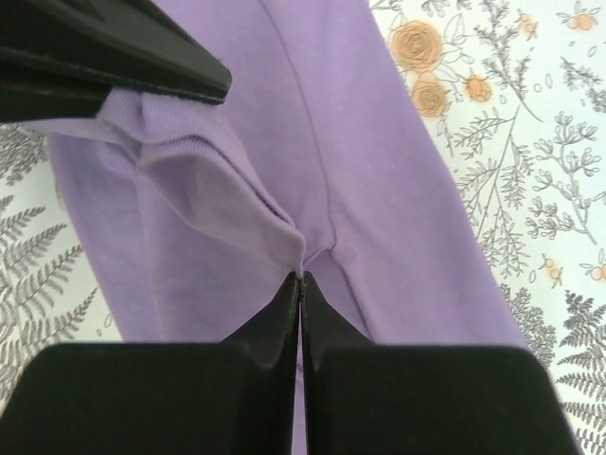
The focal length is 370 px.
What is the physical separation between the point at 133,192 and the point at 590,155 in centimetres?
33.3

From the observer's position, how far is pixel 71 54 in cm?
6.8

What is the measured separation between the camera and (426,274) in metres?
0.253

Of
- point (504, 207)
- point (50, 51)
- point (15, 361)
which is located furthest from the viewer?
point (504, 207)

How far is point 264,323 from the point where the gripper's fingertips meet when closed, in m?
0.058

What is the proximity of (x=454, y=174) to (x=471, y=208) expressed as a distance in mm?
27

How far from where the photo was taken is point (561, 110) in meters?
0.280

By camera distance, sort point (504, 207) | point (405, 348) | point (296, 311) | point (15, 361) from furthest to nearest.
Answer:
point (504, 207), point (15, 361), point (296, 311), point (405, 348)

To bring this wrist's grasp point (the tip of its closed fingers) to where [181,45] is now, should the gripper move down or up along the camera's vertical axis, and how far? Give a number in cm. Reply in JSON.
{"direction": "up", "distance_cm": 6.6}

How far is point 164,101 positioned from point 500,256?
25.4 centimetres

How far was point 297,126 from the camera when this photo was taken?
0.254 m

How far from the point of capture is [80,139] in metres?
0.241

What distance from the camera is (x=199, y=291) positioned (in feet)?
0.765

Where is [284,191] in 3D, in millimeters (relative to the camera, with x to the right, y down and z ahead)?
(-13, -27, 248)

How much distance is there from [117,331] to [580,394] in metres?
0.324

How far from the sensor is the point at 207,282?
23.2cm

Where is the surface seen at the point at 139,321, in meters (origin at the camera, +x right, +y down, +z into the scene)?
(-0.104, 0.057, 0.236)

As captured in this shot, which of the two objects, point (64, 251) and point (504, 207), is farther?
point (504, 207)

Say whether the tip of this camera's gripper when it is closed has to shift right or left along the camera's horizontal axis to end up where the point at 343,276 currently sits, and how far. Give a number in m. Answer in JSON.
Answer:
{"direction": "right", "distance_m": 0.028}

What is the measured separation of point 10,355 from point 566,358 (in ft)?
1.231

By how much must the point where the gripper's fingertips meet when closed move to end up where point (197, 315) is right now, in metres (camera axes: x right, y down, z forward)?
(-0.065, 0.034, 0.085)

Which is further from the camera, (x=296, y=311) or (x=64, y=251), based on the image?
(x=64, y=251)

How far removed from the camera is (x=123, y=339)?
0.235 metres

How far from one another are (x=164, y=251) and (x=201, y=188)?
13.8 centimetres

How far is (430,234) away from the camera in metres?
0.254

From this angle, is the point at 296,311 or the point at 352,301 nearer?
the point at 296,311

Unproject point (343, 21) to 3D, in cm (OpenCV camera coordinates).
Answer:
(2.9, -15.2, 26.8)
